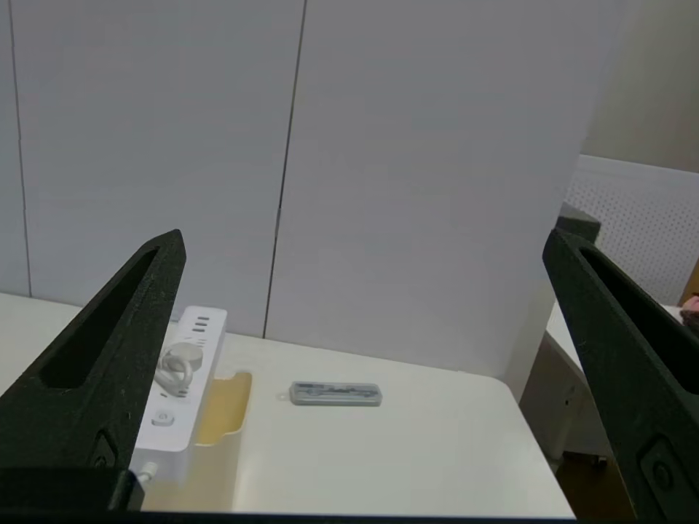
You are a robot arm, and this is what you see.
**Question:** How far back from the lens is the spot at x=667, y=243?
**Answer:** 146.6 cm.

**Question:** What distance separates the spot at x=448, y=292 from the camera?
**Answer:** 73.8 cm.

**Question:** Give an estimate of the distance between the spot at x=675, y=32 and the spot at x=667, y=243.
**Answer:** 194.1 cm.

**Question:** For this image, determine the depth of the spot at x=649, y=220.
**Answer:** 144.7 cm.

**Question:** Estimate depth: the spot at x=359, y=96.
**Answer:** 63.9 cm.

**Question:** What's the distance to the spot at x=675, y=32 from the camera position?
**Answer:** 271.5 cm.

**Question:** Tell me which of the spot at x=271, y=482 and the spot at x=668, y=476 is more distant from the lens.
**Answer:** The spot at x=271, y=482.

